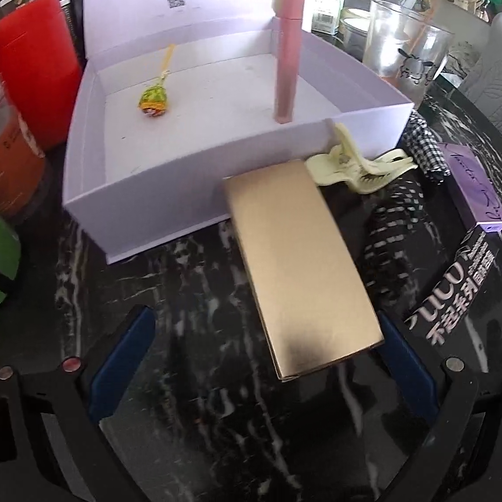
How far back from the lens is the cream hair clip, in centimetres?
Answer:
14.6cm
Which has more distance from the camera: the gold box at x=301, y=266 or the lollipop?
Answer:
The lollipop
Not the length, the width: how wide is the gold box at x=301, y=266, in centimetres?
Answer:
4.4cm
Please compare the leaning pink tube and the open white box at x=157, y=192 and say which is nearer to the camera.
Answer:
The open white box
